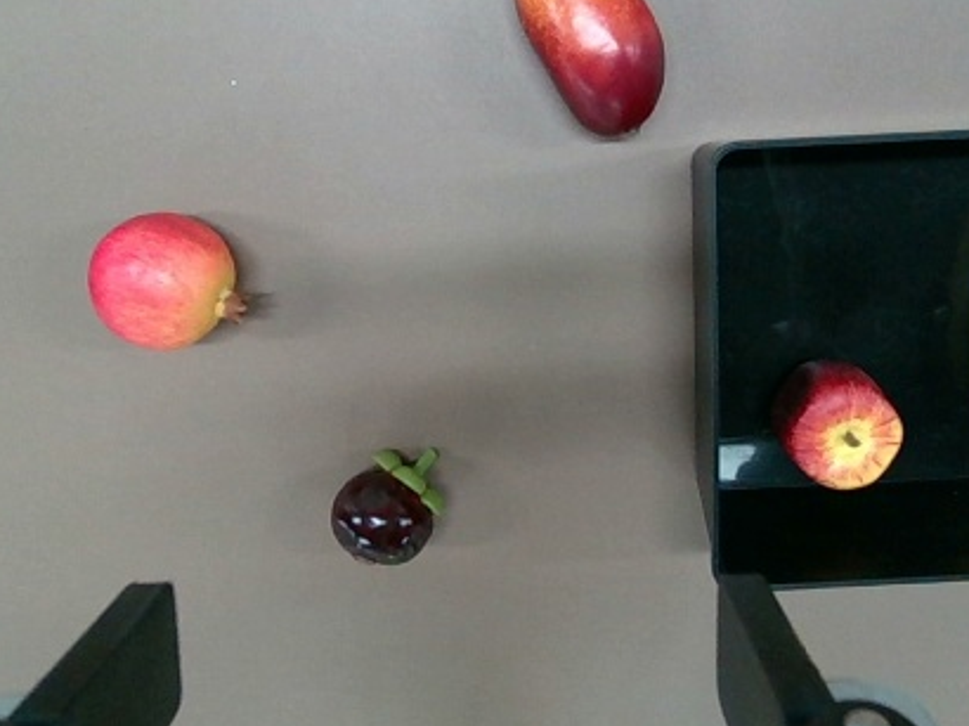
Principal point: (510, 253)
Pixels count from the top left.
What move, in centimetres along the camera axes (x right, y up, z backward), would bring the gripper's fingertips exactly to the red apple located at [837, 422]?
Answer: [19.1, -3.1, -34.1]
